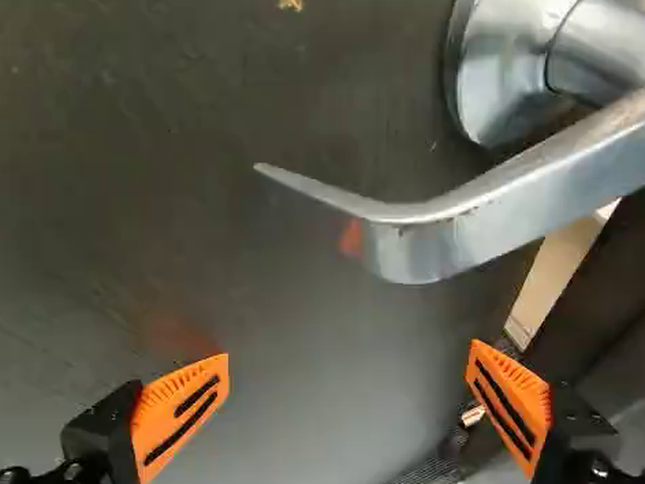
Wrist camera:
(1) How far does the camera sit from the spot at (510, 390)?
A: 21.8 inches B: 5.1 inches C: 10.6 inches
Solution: B
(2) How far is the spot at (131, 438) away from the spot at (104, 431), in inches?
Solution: 0.4 inches.
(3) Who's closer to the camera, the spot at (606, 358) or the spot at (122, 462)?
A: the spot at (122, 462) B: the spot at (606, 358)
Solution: A
